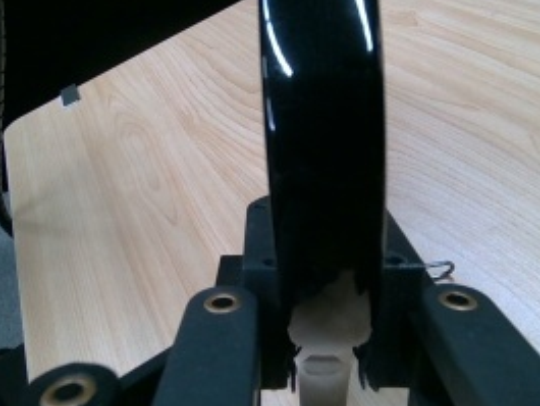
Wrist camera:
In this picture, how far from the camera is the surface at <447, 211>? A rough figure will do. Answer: approx. 270 mm
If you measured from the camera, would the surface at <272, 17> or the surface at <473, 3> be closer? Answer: the surface at <272, 17>
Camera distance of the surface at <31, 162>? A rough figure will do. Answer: approx. 454 mm
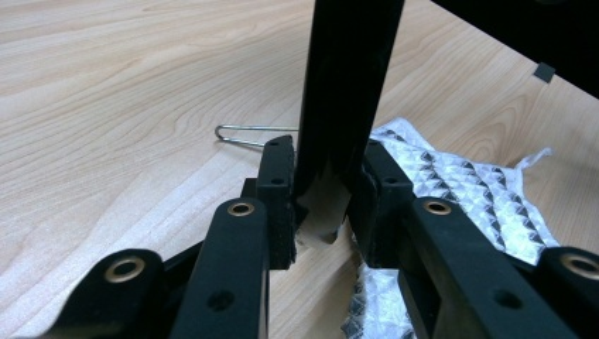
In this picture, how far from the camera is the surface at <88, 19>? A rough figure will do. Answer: approx. 254 mm
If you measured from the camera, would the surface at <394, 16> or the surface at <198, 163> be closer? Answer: the surface at <394, 16>
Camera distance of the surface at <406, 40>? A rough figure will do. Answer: approx. 356 mm
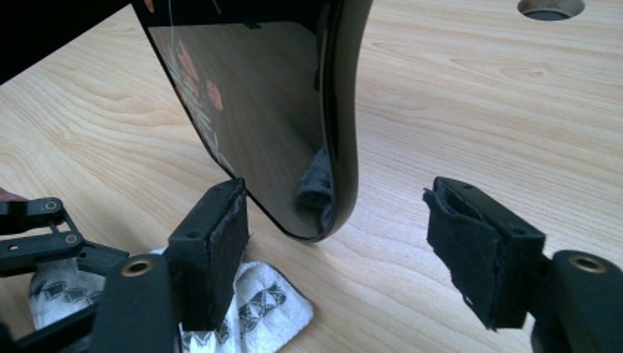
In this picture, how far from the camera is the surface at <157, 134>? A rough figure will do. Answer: approx. 289 mm
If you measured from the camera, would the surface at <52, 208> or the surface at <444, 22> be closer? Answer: the surface at <52, 208>
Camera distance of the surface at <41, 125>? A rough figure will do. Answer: approx. 338 mm
